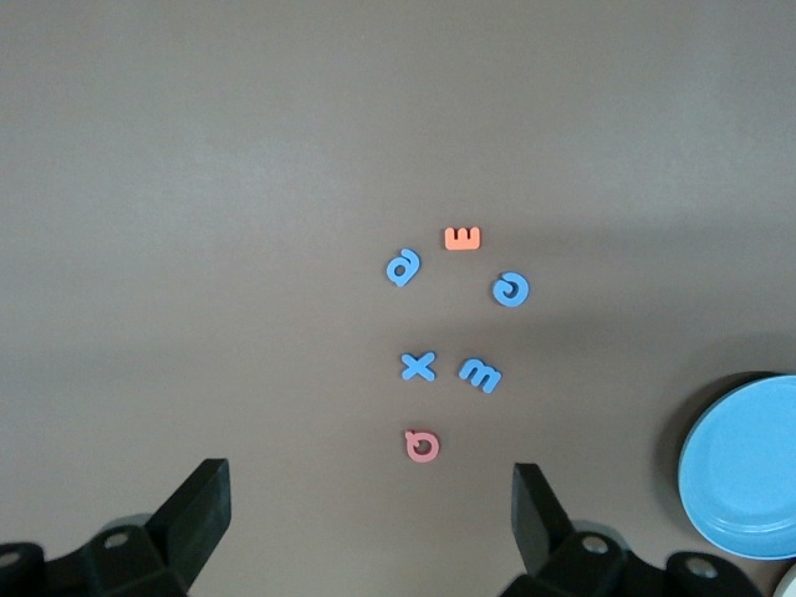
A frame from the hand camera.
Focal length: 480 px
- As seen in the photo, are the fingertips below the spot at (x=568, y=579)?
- No.
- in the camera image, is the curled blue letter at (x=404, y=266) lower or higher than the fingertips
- Higher.
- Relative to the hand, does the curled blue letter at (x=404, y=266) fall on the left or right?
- Right.
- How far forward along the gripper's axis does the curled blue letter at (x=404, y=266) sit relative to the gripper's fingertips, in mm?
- 300 millimeters.
